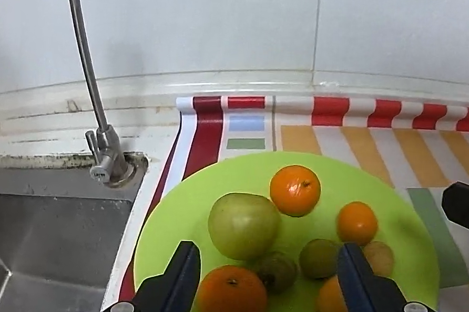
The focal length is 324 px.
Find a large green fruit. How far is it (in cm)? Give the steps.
Position in the image: (244, 233)
Opposite edges: (208, 217), (277, 235)
Apparent size = √((277 - 208)² + (235 - 217)²) = 71 px
True size ≈ 4.9 cm
Distance from the camera = focal length × true size / apparent size = 324 × 4.9 / 71 = 22.4 cm
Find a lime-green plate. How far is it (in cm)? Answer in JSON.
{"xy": [404, 231], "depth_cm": 23.9}
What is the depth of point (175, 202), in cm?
25.4
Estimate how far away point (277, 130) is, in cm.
37.3
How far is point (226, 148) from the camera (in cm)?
34.6
